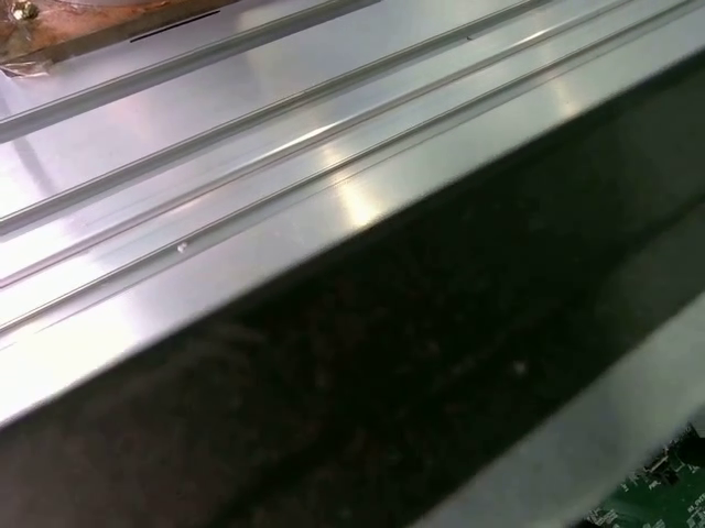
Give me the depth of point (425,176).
21.6 centimeters.
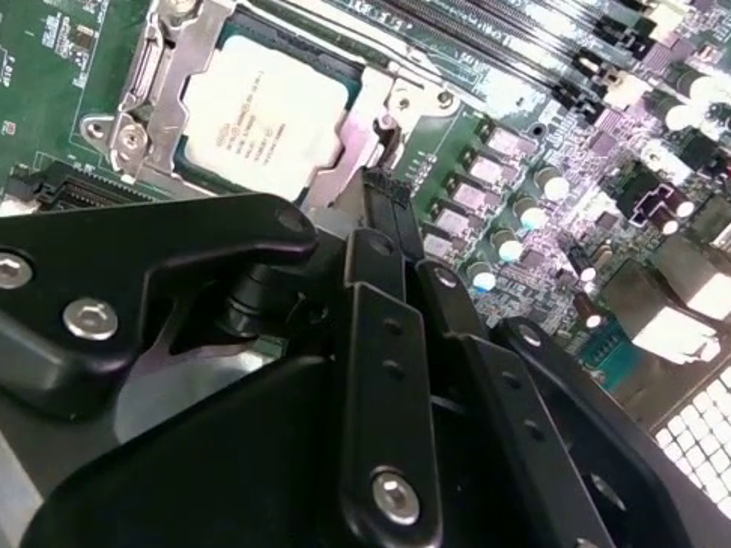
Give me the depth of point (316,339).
10.7 centimeters.
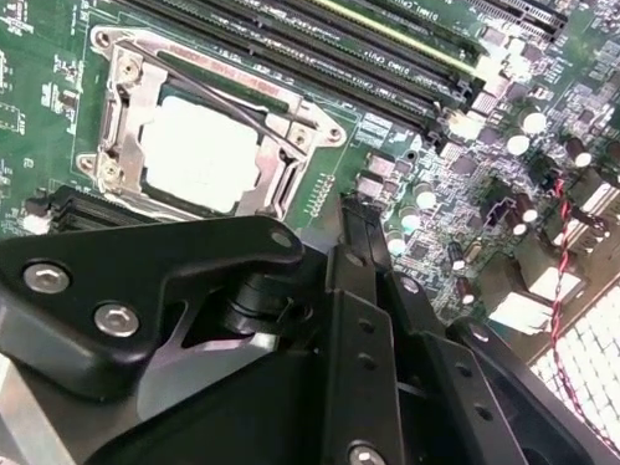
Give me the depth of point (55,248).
8.0 centimeters.
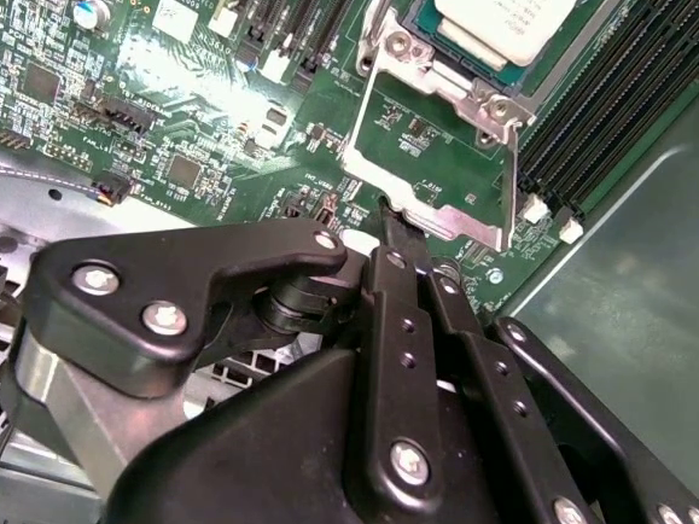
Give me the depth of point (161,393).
7.1 centimeters.
